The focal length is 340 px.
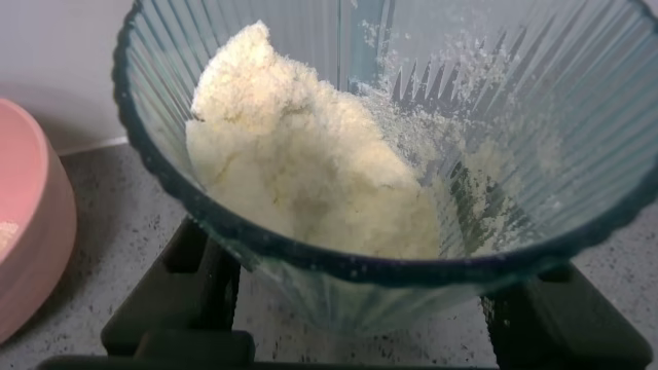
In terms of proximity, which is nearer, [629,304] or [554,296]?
[554,296]

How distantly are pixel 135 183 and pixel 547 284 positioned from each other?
9.22 inches

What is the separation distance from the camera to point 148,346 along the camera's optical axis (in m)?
0.061

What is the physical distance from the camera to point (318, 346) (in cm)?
17.5

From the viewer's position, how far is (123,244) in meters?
0.200

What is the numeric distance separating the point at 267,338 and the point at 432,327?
0.296 ft

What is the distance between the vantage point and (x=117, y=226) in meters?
0.206

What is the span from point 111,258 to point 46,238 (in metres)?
0.057

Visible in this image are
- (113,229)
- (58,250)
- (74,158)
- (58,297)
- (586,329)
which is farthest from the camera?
(74,158)

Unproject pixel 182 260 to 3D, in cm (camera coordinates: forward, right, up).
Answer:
(8.1, -3.5, -1.8)

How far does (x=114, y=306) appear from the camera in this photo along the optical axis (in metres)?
0.180

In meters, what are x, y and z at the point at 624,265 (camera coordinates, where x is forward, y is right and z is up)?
(0.213, 0.192, -0.050)

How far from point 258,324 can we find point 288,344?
0.020m

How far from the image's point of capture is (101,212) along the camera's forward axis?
211 millimetres

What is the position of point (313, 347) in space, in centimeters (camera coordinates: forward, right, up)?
(17.5, -0.7, -8.4)

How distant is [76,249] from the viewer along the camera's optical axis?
0.644 feet

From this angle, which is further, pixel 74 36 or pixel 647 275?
pixel 647 275

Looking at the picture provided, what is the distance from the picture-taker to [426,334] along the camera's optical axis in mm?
182

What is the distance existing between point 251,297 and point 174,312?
0.405 ft

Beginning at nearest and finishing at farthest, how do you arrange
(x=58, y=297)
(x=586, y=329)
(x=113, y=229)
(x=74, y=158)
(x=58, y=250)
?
(x=586, y=329), (x=58, y=250), (x=58, y=297), (x=113, y=229), (x=74, y=158)

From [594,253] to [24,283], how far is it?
310mm

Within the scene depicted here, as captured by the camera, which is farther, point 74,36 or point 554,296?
point 74,36

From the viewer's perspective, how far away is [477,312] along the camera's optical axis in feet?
0.625
